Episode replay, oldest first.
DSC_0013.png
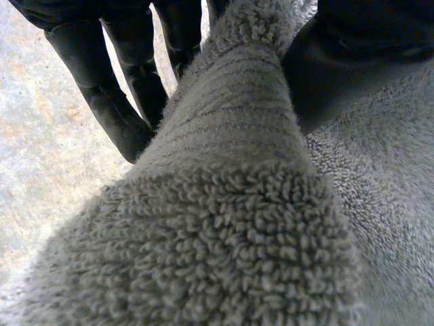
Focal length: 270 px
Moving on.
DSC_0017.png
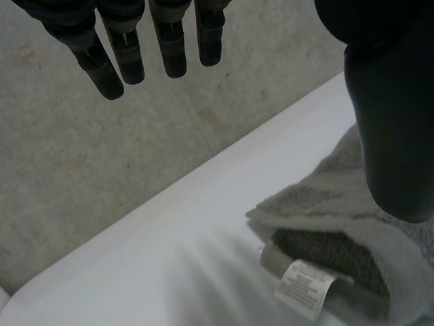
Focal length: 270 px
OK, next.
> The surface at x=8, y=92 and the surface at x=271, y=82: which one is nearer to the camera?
surface at x=8, y=92
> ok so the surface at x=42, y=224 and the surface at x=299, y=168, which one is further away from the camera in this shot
surface at x=42, y=224
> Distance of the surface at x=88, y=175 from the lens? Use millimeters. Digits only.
611
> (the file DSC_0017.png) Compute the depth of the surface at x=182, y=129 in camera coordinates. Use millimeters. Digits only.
682
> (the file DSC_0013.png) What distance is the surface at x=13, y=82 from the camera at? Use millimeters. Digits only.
591
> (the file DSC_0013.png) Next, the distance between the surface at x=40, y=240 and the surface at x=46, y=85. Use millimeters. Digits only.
369
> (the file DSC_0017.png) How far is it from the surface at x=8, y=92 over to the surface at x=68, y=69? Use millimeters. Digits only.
125
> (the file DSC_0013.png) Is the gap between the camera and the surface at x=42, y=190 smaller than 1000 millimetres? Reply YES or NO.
YES
